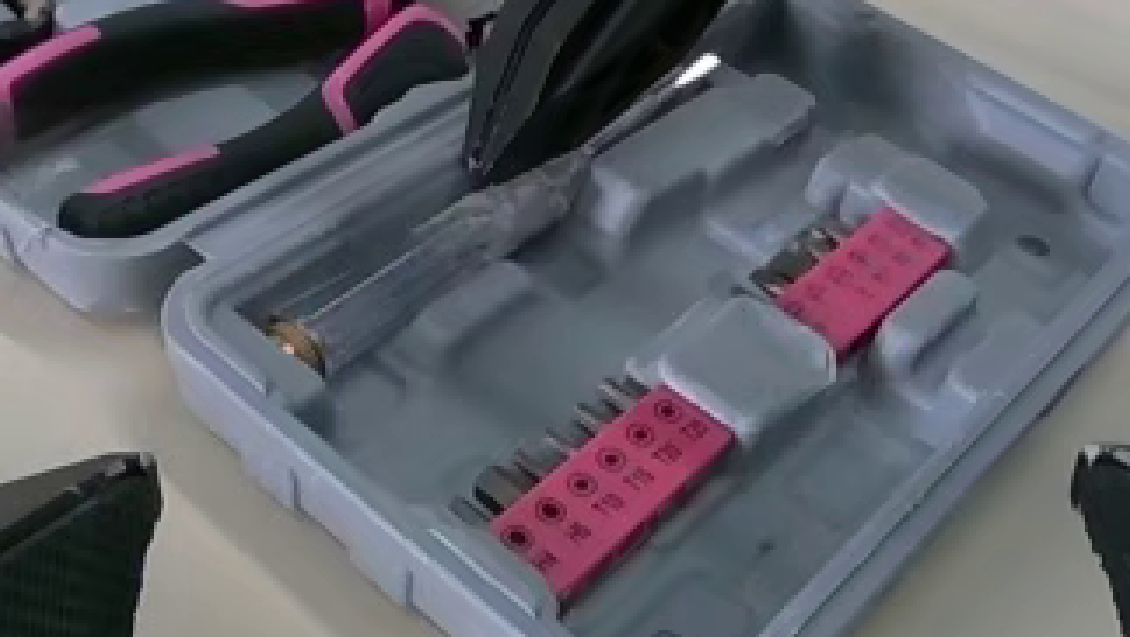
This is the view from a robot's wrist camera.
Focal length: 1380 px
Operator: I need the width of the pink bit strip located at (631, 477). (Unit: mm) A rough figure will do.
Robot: ~17 millimetres.
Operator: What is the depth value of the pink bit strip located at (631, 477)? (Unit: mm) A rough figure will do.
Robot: ~218 millimetres.
